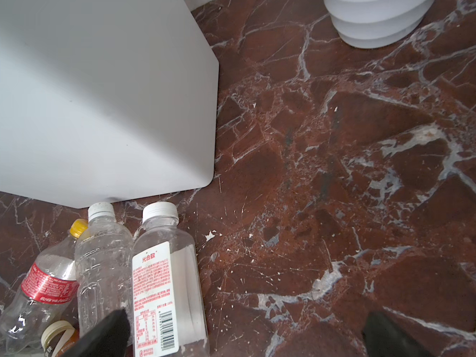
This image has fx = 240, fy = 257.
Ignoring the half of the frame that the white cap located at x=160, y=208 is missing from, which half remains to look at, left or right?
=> left
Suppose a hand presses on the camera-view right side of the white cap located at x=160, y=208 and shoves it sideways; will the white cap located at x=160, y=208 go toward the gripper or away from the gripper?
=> away from the gripper
